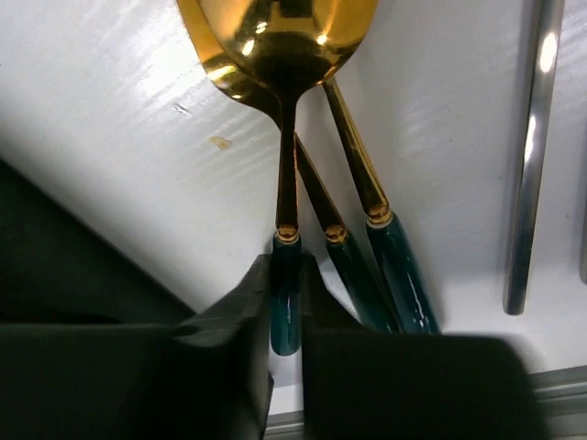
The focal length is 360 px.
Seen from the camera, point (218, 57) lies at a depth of 8.8cm.
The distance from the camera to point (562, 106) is 9.6cm.
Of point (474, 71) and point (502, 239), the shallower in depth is point (474, 71).
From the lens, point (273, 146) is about 11.6cm away.
